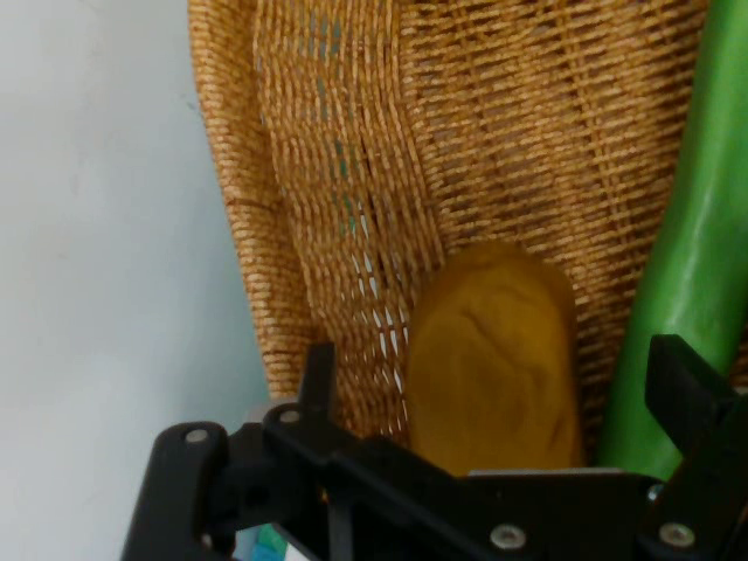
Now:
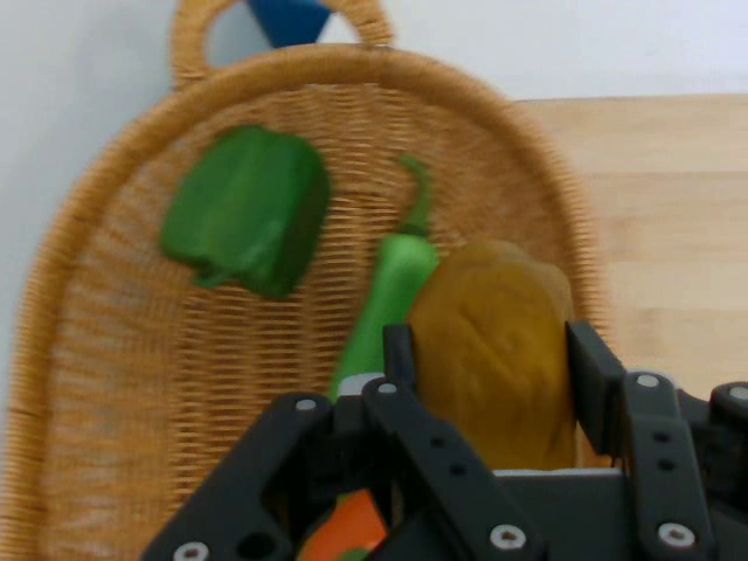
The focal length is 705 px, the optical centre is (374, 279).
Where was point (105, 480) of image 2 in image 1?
[374, 292]
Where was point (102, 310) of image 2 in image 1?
[300, 57]
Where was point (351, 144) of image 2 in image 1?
out of view
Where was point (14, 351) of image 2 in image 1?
[210, 116]
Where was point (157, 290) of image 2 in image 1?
[363, 18]
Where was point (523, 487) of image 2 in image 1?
on the gripper
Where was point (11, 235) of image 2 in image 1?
[137, 42]
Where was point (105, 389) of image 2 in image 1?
[337, 170]
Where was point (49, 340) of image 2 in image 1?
[250, 100]
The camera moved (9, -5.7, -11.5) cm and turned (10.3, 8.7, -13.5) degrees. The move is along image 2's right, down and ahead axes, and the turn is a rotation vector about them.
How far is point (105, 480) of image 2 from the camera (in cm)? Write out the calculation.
Same point in image 1: (374, 292)
Lens distortion: small
Corrected for the turn = (374, 292) rotated by (-10.3, -8.7, 13.5) degrees = (247, 407)
Parallax in x = 247 - 105 = 142 px
Pixels from centre = 247 - 374 = -127 px
Depth = (focal length × move right - pixels from centre × move ahead) / parallax = (705 × 9 - (-127) × (-11.5)) / 142 = (6345 - 1460.5) / 142 = 4884.5 / 142 = 34.4 cm
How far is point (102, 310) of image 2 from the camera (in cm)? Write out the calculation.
Same point in image 1: (300, 57)
Lens distortion: small
Corrected for the turn = (300, 57) rotated by (-10.3, -8.7, 13.5) degrees = (234, 163)
Parallax in y = 163 - 310 = -147 px
Pixels from centre = 163 - 279 = -116 px
Depth = (focal length × move down - pixels from centre × move ahead) / parallax = (705 × (-5.7) - (-116) × (-11.5)) / (-147) = (-4018.5 - 1334) / (-147) = -5352.5 / (-147) = 36.4 cm
